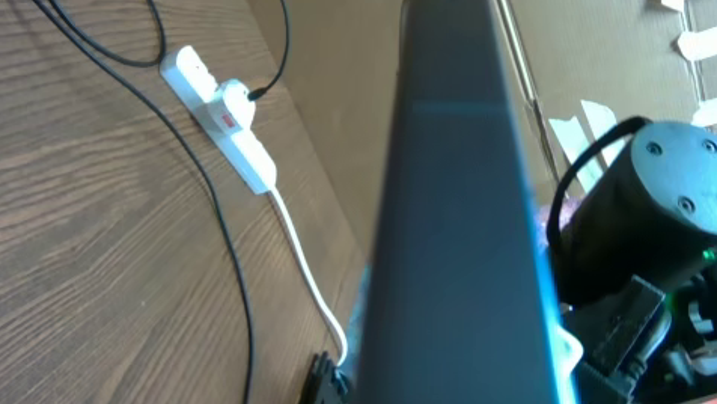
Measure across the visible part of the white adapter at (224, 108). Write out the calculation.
True span ≈ 20.4 cm
Opposite edges: (179, 50), (276, 174)
Span in pixels = √((276 - 179)² + (174 - 50)²) = 157 px
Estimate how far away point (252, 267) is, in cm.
59.3
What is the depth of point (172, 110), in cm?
54.0
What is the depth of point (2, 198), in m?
0.315
